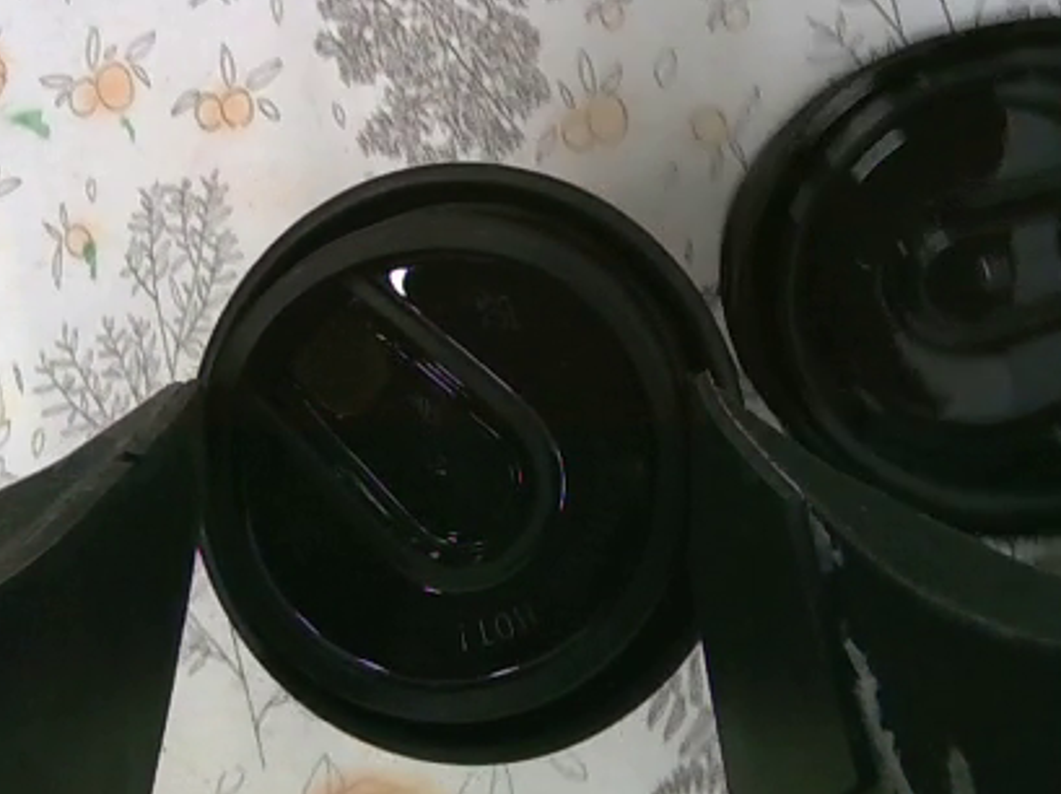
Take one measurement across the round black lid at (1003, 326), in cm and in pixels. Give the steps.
Physical size ≈ 8.6 cm
Edges: (1003, 24), (1003, 533)
Size in the image = 533 - 24 = 509 px
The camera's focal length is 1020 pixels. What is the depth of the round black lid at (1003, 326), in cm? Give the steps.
Depth = focal length * physical size / size in the image = 1020 * 8.6 / 509 = 17.2 cm
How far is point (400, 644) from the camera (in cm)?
14.5
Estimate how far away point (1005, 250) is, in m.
0.182
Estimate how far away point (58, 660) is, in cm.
9.2
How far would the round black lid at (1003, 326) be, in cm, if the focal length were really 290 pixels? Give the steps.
Depth = focal length * physical size / size in the image = 290 * 8.6 / 509 = 4.9 cm
